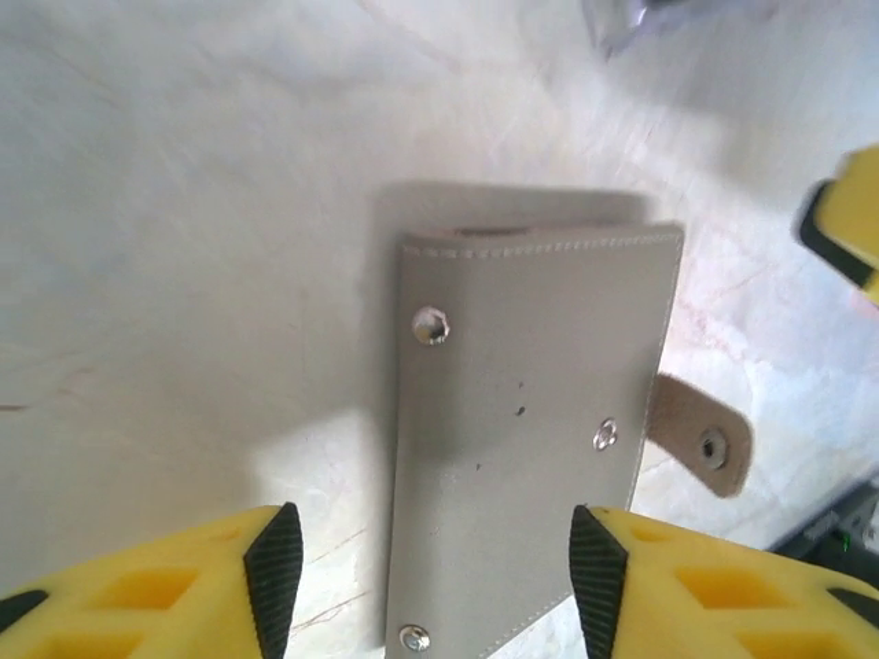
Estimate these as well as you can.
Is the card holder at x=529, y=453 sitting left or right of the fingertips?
right
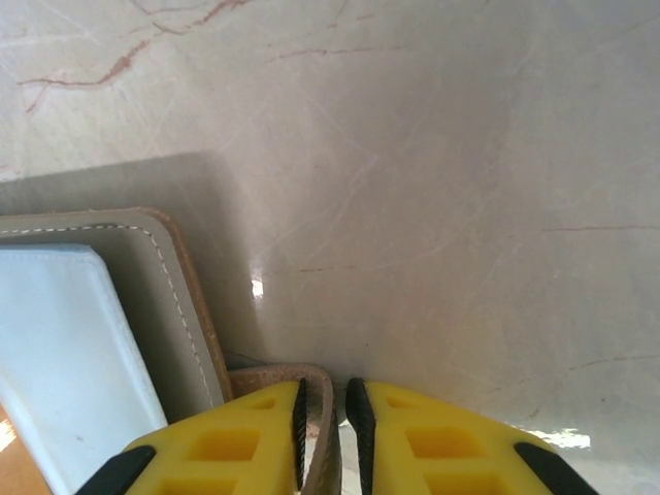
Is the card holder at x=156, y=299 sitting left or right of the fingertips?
left
